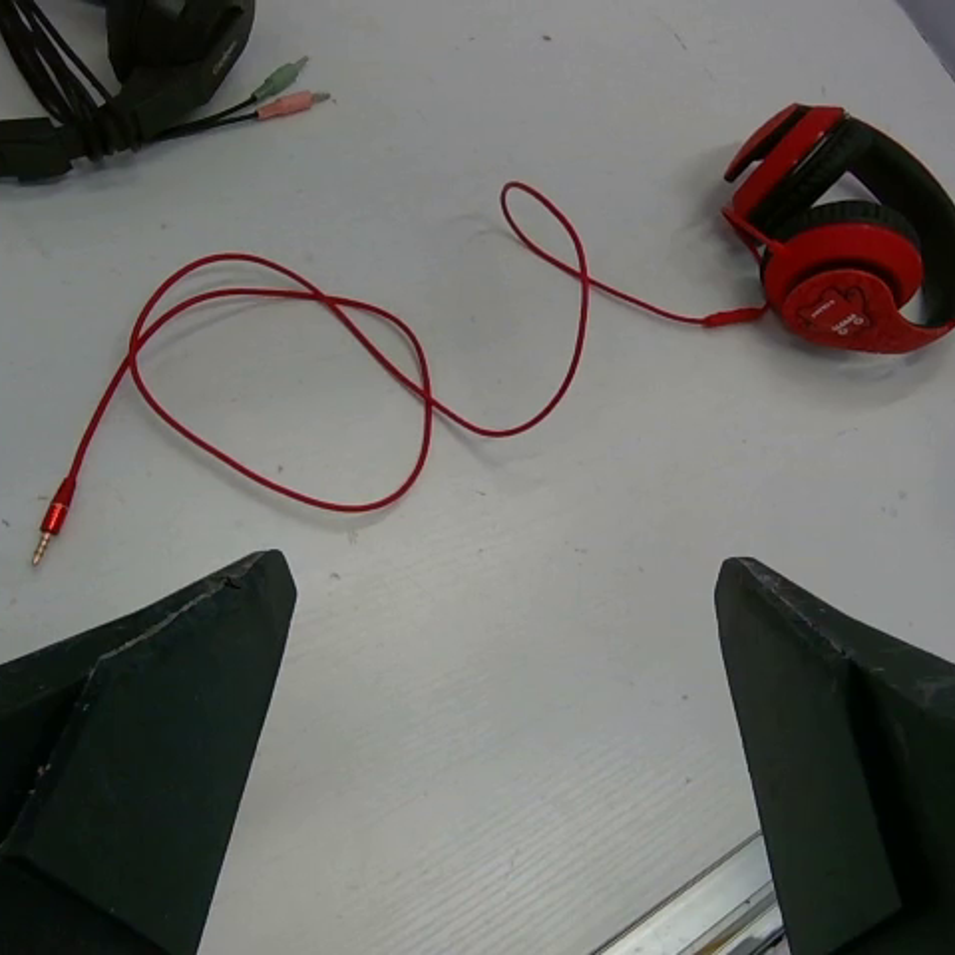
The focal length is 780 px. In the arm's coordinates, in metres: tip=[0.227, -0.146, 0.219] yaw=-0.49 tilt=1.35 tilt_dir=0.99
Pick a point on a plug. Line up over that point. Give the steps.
Plug: pixel (52, 522)
Where the gripper would land: (349, 726)
Gap right in the image: about -0.128 m
Gap up in the image: about 0.071 m
Image right, in the arm's axes = (cos(yaw), sin(yaw)) = (cos(-0.49), sin(-0.49)) = (0.882, -0.471)
Image up, in the arm's axes = (-sin(yaw), cos(yaw)) = (0.471, 0.882)
Move = gap right * image right + gap up * image up = -0.128 * (0.882, -0.471) + 0.071 * (0.471, 0.882) = (-0.079, 0.123) m
Goal = tip + move = (0.227, -0.146) + (-0.079, 0.123) = (0.148, -0.023) m
Length of the move = sqrt((-0.079)^2 + 0.123^2) = 0.146 m
Lined up to begin with (within 0.02 m)? 0.146 >= 0.02, so no
